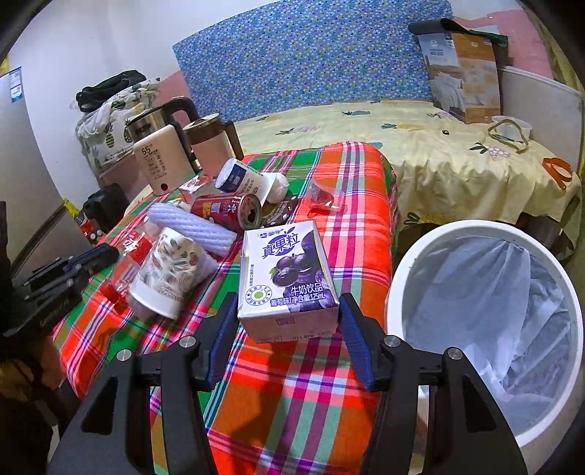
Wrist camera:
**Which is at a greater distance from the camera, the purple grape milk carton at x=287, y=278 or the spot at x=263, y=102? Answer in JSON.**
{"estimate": "spot at x=263, y=102"}

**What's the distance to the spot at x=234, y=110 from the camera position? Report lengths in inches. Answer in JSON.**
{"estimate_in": 53.5}

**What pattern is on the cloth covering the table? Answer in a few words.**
A plaid check pattern

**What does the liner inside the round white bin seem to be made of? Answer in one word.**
Plastic

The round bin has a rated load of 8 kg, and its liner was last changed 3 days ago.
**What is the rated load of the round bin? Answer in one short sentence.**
The round bin has a rated load of 8 kg.

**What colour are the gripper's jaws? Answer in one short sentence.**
The gripper's jaws are black.

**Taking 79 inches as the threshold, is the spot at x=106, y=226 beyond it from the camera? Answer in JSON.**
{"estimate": false}

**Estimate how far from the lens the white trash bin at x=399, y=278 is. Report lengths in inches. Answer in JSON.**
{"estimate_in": 6.8}

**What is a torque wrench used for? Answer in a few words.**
Tightening bolts to a set torque

